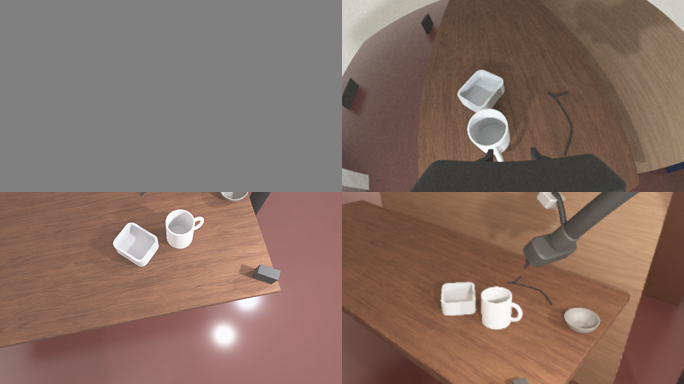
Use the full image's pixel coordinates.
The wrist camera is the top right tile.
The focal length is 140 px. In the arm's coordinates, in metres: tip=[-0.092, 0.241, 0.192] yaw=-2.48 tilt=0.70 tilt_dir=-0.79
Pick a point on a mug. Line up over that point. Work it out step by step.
Mug: pixel (489, 131)
Going straight down, the gripper lands at: (515, 165)
Gap right in the image ≈ -0.063 m
Gap up in the image ≈ 0.090 m
Image right, in the arm's axes = (cos(yaw), sin(yaw)) = (cos(-2.48), sin(-2.48)) = (-0.789, -0.614)
Image up, in the arm's axes = (-sin(yaw), cos(yaw)) = (0.614, -0.789)
Move = gap right × image right + gap up × image up = -0.063 × (-0.789, -0.614) + 0.090 × (0.614, -0.789) = (0.105, -0.032) m
New position = tip + move = (-0.092, 0.241) + (0.105, -0.032) = (0.013, 0.209) m
Length of the move = √(0.105² + (-0.032)²) = 0.110 m
Lined up to begin with (within 0.02 m)? 0.110 ≥ 0.02, so no
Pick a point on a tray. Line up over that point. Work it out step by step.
Tray: pixel (481, 91)
Going straight down, the gripper lands at: (515, 165)
Gap right in the image ≈ -0.091 m
Gap up in the image ≈ 0.220 m
Image right, in the arm's axes = (cos(yaw), sin(yaw)) = (cos(-2.48), sin(-2.48)) = (-0.789, -0.614)
Image up, in the arm's axes = (-sin(yaw), cos(yaw)) = (0.614, -0.789)
Move = gap right × image right + gap up × image up = -0.091 × (-0.789, -0.614) + 0.220 × (0.614, -0.789) = (0.207, -0.118) m
New position = tip + move = (-0.092, 0.241) + (0.207, -0.118) = (0.115, 0.123) m
Length of the move = √(0.207² + (-0.118)²) = 0.238 m
Lined up to begin with (within 0.02 m)? 0.238 ≥ 0.02, so no
